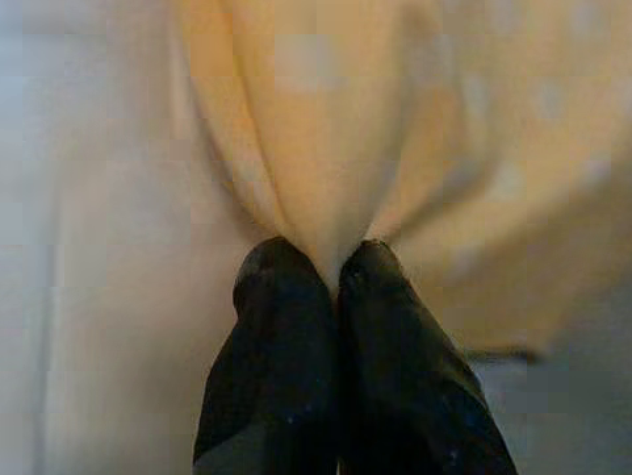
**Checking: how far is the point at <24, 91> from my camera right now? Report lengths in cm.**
About 13.2 centimetres

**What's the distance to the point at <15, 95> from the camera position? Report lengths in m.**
About 0.131 metres

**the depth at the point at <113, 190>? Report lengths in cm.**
About 12.8 centimetres

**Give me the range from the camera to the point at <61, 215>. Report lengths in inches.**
About 4.9 inches

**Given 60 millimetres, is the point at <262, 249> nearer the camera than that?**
No

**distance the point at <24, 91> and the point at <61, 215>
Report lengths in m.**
About 0.036 metres

